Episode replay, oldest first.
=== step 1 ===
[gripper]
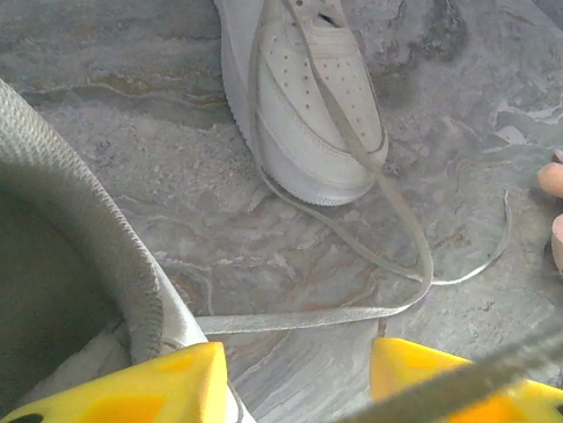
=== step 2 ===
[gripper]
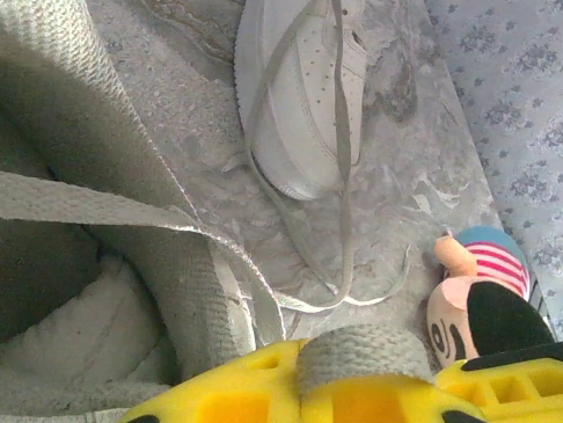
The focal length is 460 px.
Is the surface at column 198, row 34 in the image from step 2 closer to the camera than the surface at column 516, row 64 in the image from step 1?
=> Yes
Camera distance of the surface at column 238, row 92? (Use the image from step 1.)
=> 10.5in
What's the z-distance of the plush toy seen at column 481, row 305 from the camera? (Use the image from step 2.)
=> 13.7in
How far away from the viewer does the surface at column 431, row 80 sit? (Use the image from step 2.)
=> 21.8in
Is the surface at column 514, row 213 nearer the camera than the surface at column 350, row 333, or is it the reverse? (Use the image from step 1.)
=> The surface at column 350, row 333
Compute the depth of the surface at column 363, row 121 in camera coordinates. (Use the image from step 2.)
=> 15.8in
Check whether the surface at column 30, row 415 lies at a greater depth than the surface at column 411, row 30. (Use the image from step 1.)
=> No
